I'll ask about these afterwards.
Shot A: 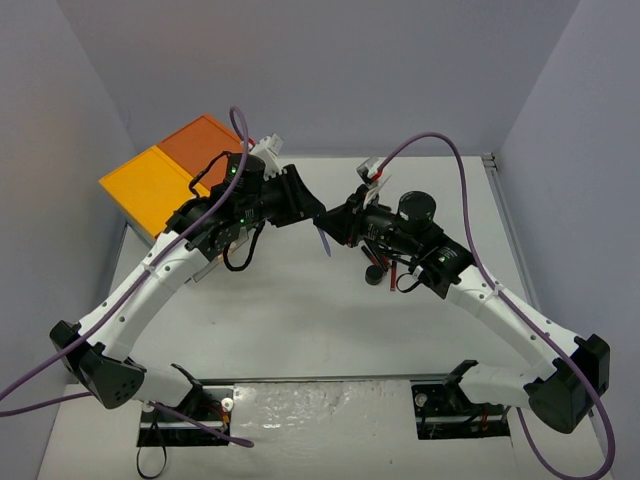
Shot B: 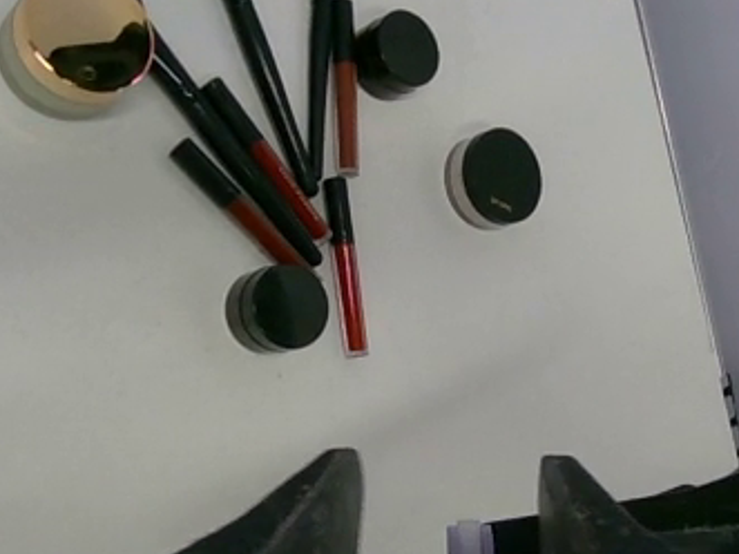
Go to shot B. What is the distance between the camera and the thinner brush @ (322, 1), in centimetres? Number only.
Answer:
52.4
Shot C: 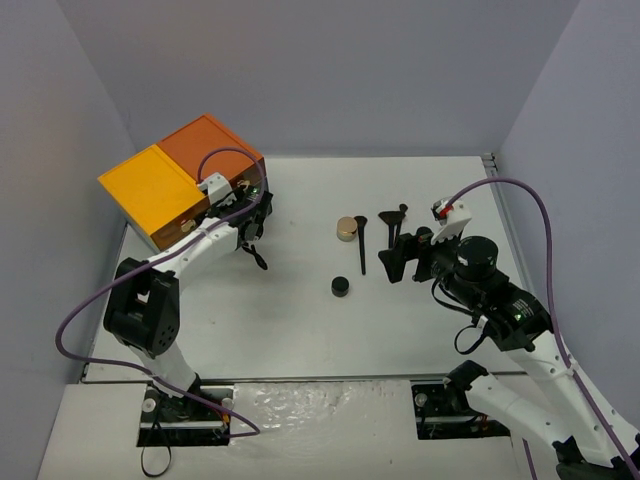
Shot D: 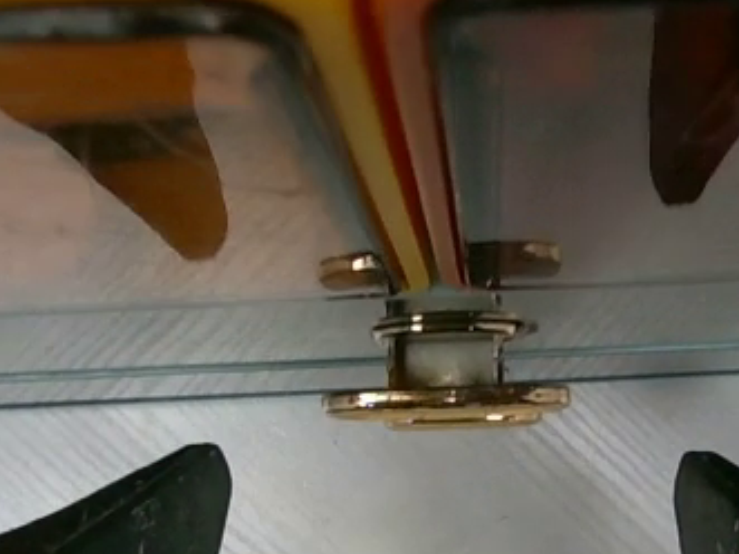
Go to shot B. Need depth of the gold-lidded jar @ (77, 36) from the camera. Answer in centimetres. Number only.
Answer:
40.4
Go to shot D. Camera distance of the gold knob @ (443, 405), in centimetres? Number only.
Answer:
13.6
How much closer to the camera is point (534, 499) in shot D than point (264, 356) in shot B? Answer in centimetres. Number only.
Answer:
23.3
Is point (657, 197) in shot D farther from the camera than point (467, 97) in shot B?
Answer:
no
